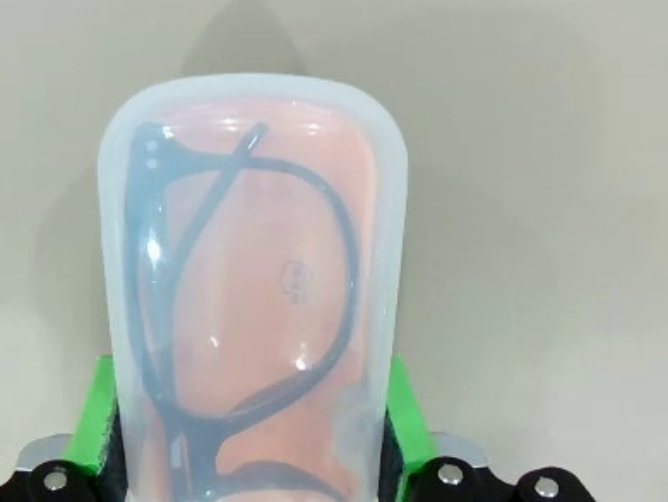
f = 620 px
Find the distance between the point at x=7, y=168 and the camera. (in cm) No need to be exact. 15
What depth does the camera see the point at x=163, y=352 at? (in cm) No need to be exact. 13
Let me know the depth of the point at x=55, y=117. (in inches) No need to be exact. 6
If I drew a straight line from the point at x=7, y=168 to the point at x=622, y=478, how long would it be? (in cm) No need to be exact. 23
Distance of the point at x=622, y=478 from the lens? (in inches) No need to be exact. 8
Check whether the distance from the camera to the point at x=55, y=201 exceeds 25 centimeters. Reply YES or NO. NO.
